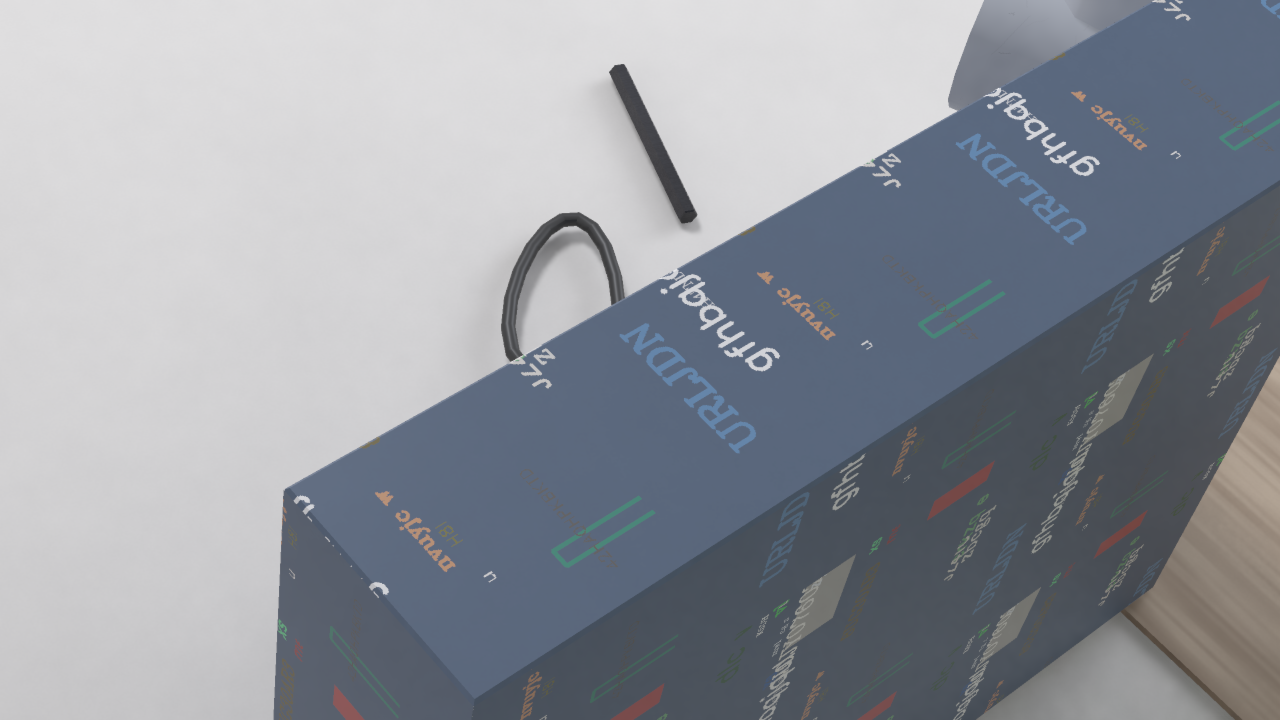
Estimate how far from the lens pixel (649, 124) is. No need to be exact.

Maybe 81 centimeters.

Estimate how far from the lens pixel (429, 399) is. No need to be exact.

Maybe 74 centimeters.

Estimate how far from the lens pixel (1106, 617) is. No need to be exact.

Maybe 71 centimeters.

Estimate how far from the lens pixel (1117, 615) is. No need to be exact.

Maybe 72 centimeters.

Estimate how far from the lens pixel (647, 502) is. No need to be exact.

Maybe 46 centimeters.

